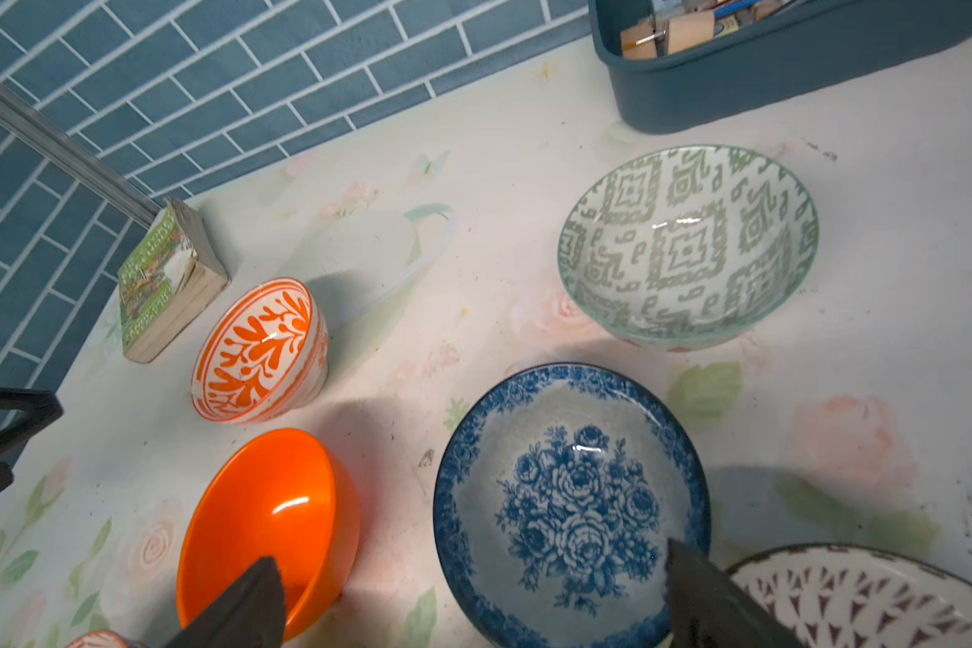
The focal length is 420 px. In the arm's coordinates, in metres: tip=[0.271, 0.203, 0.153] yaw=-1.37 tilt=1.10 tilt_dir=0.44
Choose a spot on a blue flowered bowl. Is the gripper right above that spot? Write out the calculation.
Blue flowered bowl: at (571, 516)
Going straight down, the gripper lands at: (585, 600)
Error right in the image: about -0.004 m
Error up in the image: about 0.036 m
Image right, in the arm's axes = (cos(yaw), sin(yaw)) = (cos(-1.37), sin(-1.37)) = (0.199, -0.980)
Image up, in the arm's axes = (-sin(yaw), cos(yaw)) = (0.980, 0.199)
Move = error right * image right + error up * image up = -0.004 * (0.199, -0.980) + 0.036 * (0.980, 0.199) = (0.034, 0.011) m
New position = tip + move = (0.271, 0.203) + (0.034, 0.011) = (0.305, 0.214) m
Length of the move = sqrt(0.034^2 + 0.011^2) = 0.036 m
Lined up (within 0.02 m)? 0.036 >= 0.02, so no
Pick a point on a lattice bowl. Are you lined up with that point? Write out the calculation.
Lattice bowl: at (896, 615)
Going straight down, the gripper lands at: (585, 600)
Error right in the image: about 0.105 m
Error up in the image: about -0.006 m
Image right, in the arm's axes = (cos(yaw), sin(yaw)) = (cos(-1.37), sin(-1.37)) = (0.199, -0.980)
Image up, in the arm's axes = (-sin(yaw), cos(yaw)) = (0.980, 0.199)
Move = error right * image right + error up * image up = 0.105 * (0.199, -0.980) + (-0.006) * (0.980, 0.199) = (0.015, -0.104) m
New position = tip + move = (0.271, 0.203) + (0.015, -0.104) = (0.286, 0.099) m
Length of the move = sqrt(0.015^2 + (-0.104)^2) = 0.105 m
Lined up (within 0.02 m)? 0.105 >= 0.02, so no
